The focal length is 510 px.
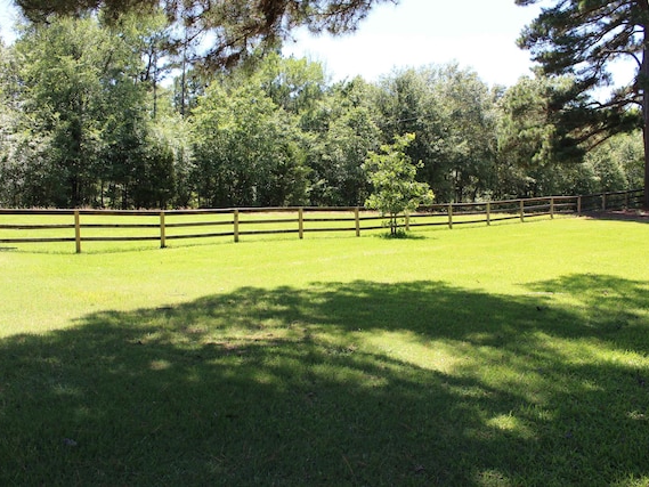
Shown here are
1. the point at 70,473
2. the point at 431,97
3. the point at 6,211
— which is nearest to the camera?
the point at 70,473

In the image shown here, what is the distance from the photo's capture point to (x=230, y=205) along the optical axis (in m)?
36.7

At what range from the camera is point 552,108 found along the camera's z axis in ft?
81.9

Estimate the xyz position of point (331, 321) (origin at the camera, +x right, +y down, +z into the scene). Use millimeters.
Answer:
(77, 852, 5546)

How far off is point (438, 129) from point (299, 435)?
1467 inches

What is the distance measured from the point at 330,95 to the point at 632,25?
31.8 m

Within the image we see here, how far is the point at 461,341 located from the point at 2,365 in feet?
12.7

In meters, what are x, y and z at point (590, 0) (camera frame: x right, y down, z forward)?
(11.18, -10.22, 21.04)

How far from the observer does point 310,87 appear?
53.7 metres

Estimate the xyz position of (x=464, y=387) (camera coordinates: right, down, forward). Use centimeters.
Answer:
(101, 103, 362)

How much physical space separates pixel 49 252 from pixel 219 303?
25.4ft

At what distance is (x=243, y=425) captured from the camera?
9.99 feet

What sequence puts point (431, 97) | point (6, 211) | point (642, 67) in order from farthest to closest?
point (431, 97) → point (642, 67) → point (6, 211)

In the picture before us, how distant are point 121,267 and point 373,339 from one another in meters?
6.96

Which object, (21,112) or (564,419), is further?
(21,112)

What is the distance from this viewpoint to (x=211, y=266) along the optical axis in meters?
10.3

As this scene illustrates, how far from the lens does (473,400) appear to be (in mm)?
3379

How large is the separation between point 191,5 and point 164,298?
12.6 ft

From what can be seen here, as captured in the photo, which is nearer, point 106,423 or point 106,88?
point 106,423

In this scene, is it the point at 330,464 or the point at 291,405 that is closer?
the point at 330,464

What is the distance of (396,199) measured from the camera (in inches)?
655

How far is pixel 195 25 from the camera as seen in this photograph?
6.79m

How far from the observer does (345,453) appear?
275 centimetres
